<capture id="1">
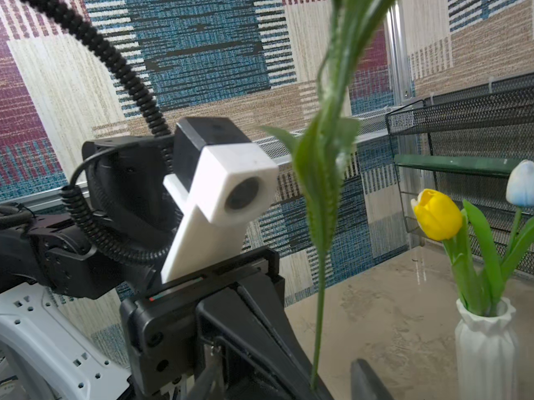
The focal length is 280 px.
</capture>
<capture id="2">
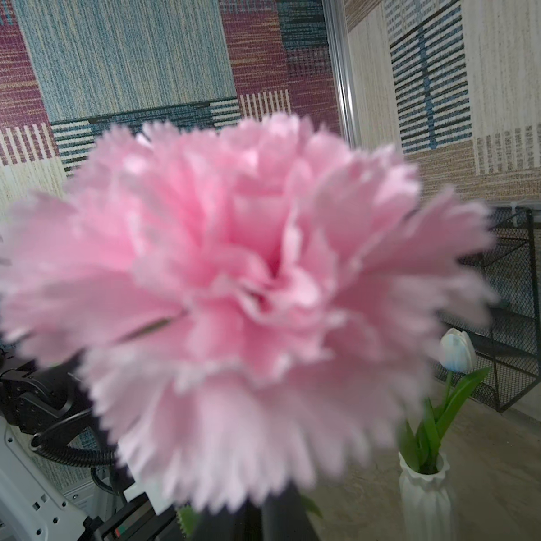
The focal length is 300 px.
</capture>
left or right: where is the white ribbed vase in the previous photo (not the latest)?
Right.
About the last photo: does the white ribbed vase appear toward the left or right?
Right.
